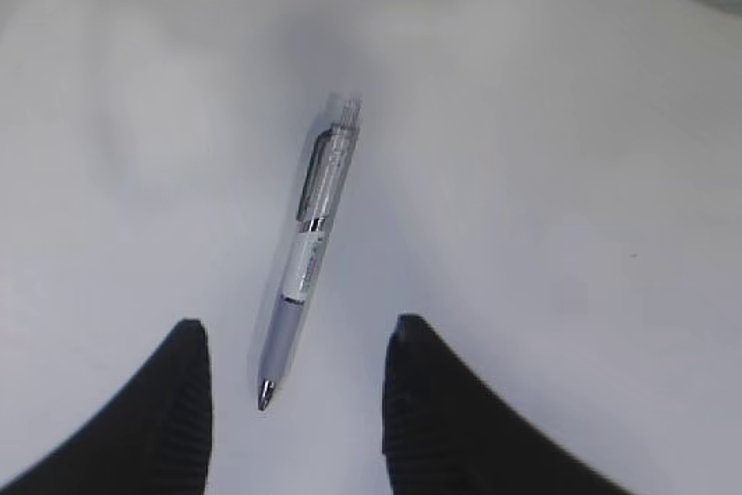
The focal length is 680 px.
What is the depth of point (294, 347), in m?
0.322
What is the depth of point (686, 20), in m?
0.295
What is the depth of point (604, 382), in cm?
30.4
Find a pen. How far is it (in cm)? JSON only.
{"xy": [334, 147], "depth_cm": 31.0}
